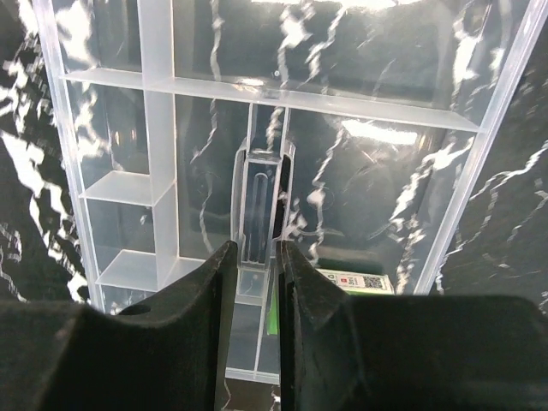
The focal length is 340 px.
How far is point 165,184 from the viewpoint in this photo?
0.157 m

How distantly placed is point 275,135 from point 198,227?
2.42 inches

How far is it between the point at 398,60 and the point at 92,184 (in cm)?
14.7

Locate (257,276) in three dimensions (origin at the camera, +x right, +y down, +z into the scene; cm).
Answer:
(-0.9, 3.6, 17.8)

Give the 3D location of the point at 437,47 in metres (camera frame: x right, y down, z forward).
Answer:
(0.061, -0.060, 0.124)

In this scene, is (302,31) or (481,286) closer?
(302,31)

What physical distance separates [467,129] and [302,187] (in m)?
0.070

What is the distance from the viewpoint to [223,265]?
108 millimetres

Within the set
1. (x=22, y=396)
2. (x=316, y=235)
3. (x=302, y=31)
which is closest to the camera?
(x=22, y=396)

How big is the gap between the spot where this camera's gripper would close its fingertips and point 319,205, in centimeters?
3.6

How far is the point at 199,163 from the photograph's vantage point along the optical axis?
154 mm

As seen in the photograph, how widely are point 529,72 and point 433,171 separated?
49mm

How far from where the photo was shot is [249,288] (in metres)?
0.182

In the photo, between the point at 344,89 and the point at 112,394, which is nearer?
the point at 112,394

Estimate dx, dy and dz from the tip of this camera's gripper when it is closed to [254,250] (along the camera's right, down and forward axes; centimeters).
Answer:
(-0.2, 0.4, 1.8)

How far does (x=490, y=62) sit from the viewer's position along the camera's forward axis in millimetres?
125

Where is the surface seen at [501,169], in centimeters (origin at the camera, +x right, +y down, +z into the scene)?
(9.7, -1.7, 14.3)

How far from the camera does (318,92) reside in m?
0.135

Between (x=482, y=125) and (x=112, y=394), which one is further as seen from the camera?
(x=482, y=125)

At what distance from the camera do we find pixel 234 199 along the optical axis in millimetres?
159

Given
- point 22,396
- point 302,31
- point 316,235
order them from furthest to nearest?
point 316,235 → point 302,31 → point 22,396

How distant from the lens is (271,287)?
0.177m

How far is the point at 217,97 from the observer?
13.0cm

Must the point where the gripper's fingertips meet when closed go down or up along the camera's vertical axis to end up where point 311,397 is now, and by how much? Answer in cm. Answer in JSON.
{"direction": "down", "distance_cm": 1.8}

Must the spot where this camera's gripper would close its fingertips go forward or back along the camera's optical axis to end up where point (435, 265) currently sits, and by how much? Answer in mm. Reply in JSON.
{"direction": "forward", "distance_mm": 19}

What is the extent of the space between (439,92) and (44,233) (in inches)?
8.07
